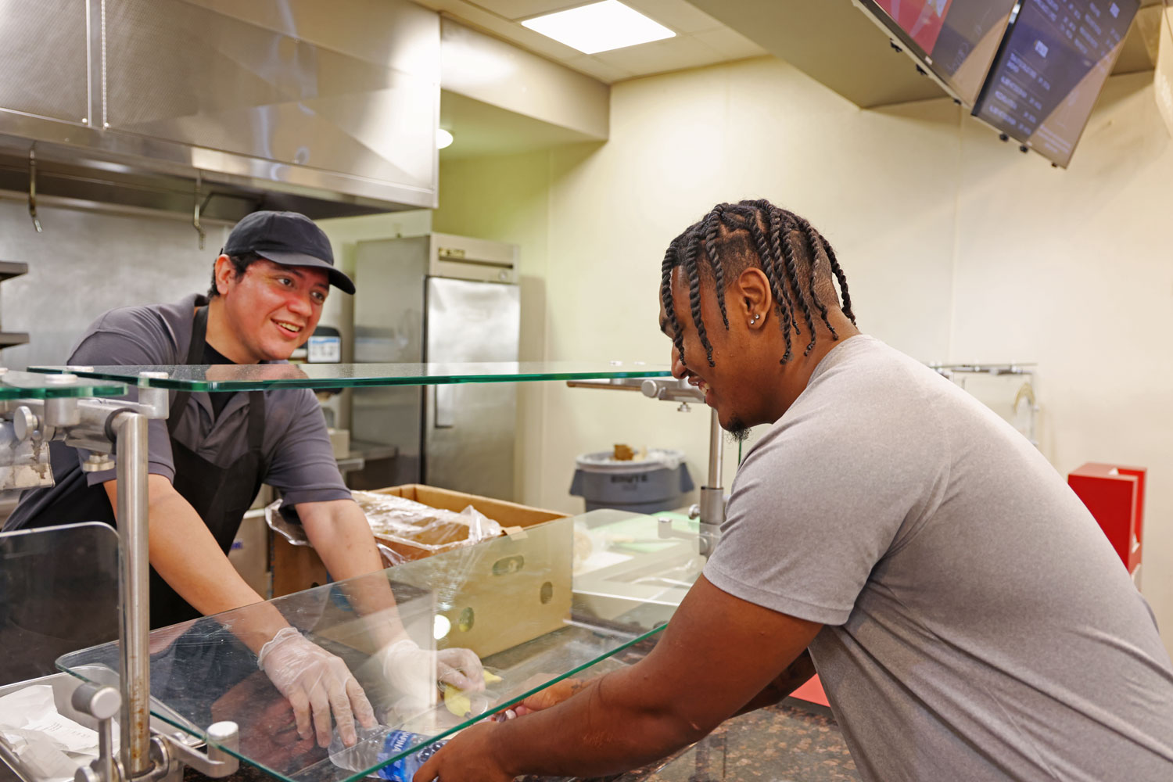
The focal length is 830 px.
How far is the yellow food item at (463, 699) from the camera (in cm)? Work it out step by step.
Endpoints: (443, 701), (502, 679)
True span ≈ 7.0 cm
Span in pixels = √((502 - 443)² + (701 - 679)²) = 63 px
Depth = focal length × true span / span in pixels = 830 × 7.0 / 63 = 92.2 cm
